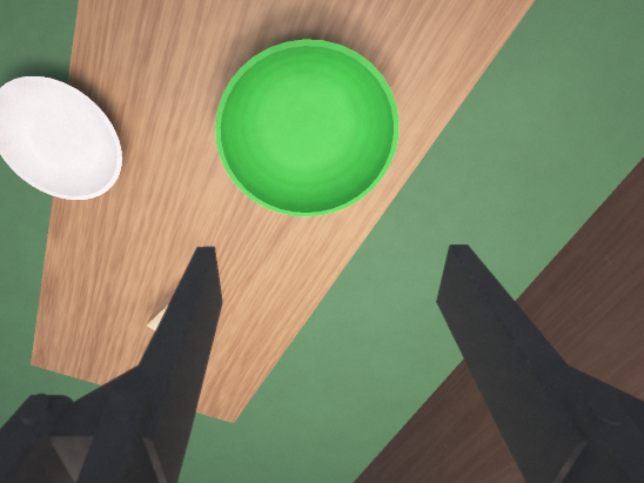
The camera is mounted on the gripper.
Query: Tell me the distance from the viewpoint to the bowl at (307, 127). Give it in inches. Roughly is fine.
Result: Approximately 9 in
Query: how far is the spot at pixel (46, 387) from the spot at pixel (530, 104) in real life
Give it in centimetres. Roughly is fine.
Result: Approximately 51 cm
